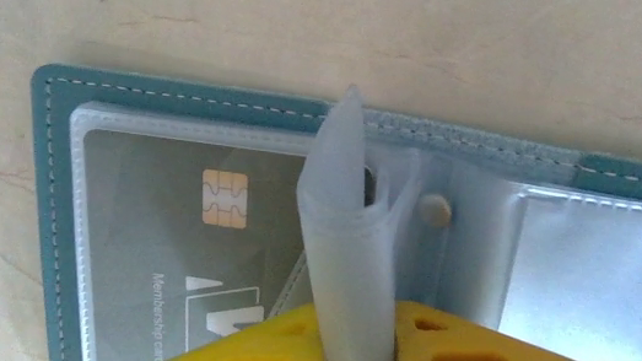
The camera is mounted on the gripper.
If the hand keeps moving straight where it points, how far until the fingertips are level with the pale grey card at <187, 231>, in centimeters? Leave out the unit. 1.4
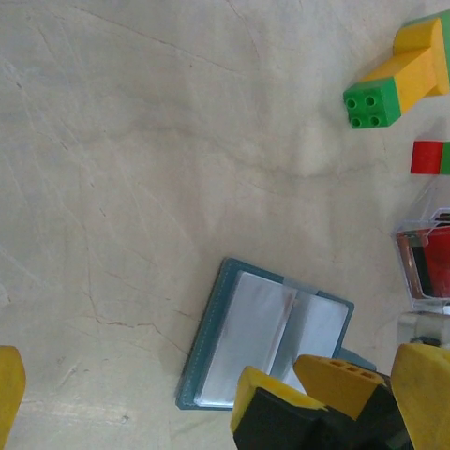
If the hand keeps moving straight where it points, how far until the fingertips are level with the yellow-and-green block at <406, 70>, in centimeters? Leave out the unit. 23.4
